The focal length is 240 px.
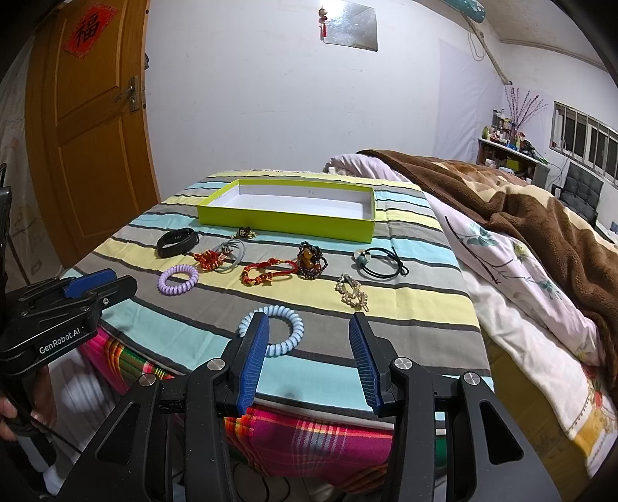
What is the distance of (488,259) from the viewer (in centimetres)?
39.3

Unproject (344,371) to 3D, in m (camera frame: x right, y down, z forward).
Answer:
(0.028, 0.085, 0.165)

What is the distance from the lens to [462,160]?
177.9 centimetres

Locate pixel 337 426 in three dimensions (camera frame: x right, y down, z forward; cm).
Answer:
(2.0, 11.0, 12.7)

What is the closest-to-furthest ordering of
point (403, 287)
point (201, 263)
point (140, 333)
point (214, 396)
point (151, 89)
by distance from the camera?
1. point (214, 396)
2. point (140, 333)
3. point (403, 287)
4. point (201, 263)
5. point (151, 89)

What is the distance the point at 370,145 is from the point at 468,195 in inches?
43.36

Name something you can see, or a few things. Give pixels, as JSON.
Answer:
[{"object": "dark bead bracelet", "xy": [310, 260]}, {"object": "black hair tie", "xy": [380, 262]}, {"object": "blue coil bracelet", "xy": [284, 332]}]

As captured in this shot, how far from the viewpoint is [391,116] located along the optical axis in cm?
141.6

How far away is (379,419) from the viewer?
0.126 m

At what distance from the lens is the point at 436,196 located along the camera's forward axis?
629 millimetres

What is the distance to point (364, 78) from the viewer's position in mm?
1215

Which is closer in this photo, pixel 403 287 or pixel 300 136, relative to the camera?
pixel 403 287

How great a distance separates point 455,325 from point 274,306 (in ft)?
0.584

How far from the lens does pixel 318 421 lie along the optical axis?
5.12 inches

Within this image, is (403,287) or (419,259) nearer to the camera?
(403,287)

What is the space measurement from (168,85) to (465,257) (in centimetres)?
163.6

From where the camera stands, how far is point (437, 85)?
51.68 inches
